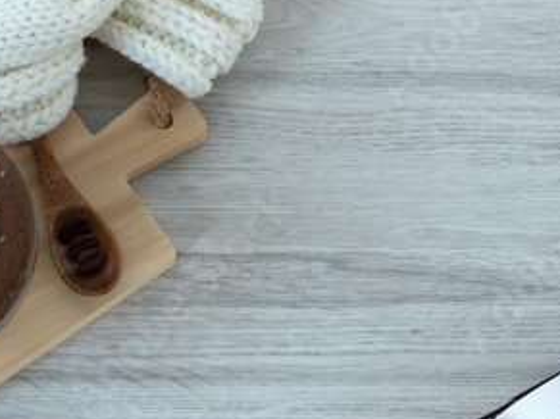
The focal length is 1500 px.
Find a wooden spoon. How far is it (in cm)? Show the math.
Position in the image: (76, 229)
Edge pixels: (37, 139), (102, 293)
Size in the image = sqrt((102 - 37)**2 + (293 - 139)**2) = 167 px
Physical size ~ 7.2 cm
Depth = focal length * physical size / size in the image = 1500 * 7.2 / 167 = 64.7 cm
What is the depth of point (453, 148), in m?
0.691
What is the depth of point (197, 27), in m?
0.655
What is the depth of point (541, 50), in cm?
70.4
